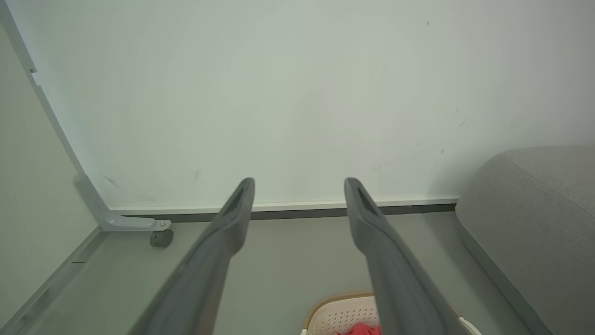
How much farther the spot at (317, 294) is than the spot at (366, 304) from the camera: 5.0 in.
Of the spot at (269, 154) and the spot at (407, 199), the lower depth value goes to the spot at (269, 154).
The spot at (376, 141) has a depth from the camera of 25.5 in.
The distance from the camera to the spot at (467, 189) is 23.9 in.
